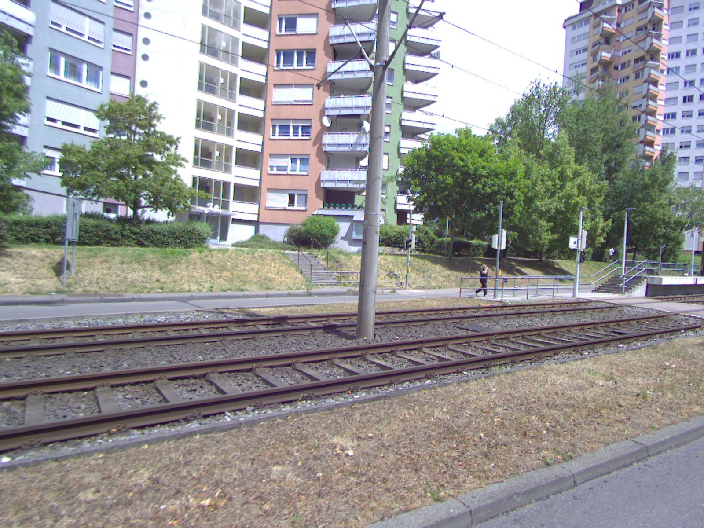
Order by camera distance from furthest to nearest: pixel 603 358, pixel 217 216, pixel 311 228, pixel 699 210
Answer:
pixel 699 210 → pixel 217 216 → pixel 311 228 → pixel 603 358

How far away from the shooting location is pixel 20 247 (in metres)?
16.3

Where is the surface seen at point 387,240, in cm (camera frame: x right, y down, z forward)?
(298, -186, 3651)

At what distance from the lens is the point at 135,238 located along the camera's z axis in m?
22.5

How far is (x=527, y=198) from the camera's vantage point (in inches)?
1279

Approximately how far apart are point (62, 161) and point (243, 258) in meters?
10.3

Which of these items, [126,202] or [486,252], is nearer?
[126,202]

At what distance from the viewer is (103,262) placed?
17041 millimetres

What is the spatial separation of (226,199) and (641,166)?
1971 inches

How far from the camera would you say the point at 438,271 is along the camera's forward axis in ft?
91.0

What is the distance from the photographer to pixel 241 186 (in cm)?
3768

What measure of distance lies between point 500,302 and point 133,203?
20.0 meters

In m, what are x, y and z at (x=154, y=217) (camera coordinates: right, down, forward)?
(-12.28, -2.77, 26.63)

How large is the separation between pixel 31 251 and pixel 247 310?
10878 mm

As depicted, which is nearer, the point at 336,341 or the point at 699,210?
the point at 336,341

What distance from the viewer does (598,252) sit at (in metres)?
54.7

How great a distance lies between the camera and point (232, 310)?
11.1 m

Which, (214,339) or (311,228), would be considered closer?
(214,339)

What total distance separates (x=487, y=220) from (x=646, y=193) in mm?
28339

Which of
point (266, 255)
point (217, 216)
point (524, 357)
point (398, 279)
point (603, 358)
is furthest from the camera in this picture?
point (217, 216)

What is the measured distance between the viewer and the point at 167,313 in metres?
10.2

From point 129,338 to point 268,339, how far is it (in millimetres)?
2304

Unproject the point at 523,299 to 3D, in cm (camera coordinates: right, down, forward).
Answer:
(681, 136, 1737)
